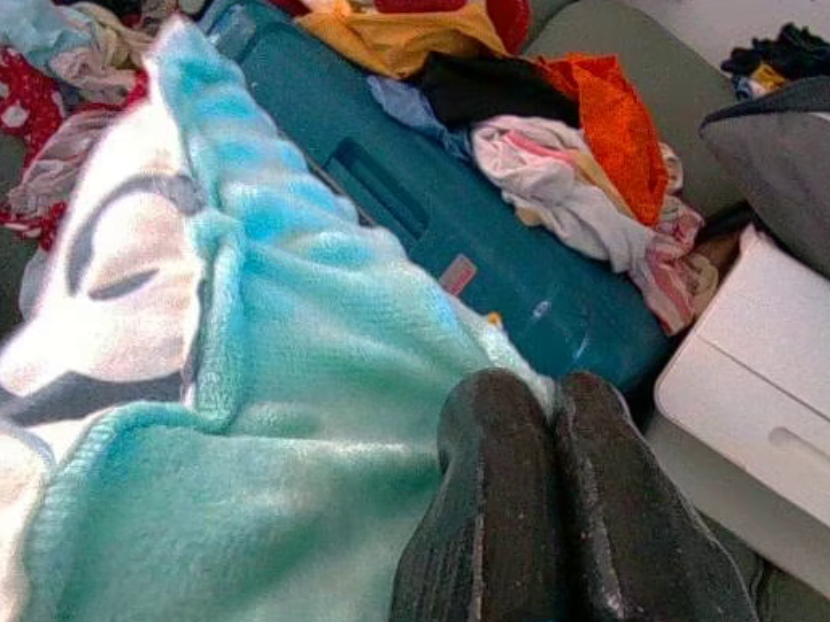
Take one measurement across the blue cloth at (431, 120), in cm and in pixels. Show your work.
Physical size ≈ 13.1 cm
Opposite edges: (368, 80), (469, 144)
Size in the image = sqrt((469 - 368)^2 + (144 - 80)^2) = 120 px
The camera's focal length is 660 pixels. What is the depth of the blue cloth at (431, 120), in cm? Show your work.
Distance = focal length * physical size / size in the image = 660 * 13.1 / 120 = 72.0 cm
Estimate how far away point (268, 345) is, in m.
0.113
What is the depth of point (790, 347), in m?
0.642
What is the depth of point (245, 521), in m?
0.085
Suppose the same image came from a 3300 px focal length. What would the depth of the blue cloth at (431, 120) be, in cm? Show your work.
Distance = focal length * physical size / size in the image = 3300 * 13.1 / 120 = 360.2 cm
